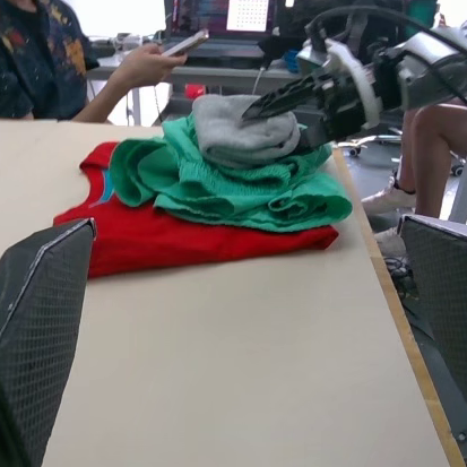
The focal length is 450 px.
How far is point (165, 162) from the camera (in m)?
0.452
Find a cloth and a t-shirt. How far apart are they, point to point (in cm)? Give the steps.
Cloth: at (232, 141), depth ~ 42.3 cm
T-shirt: at (6, 60), depth ~ 84.6 cm
Gap across the image ~ 45.0 cm
Depth gap = 84.6 - 42.3 = 42.3 cm
Total distance = sqrt(gap across the image**2 + depth gap**2) = sqrt(45.0**2 + 42.3**2) = 61.8 cm
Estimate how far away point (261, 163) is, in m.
0.436
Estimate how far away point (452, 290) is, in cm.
8.0
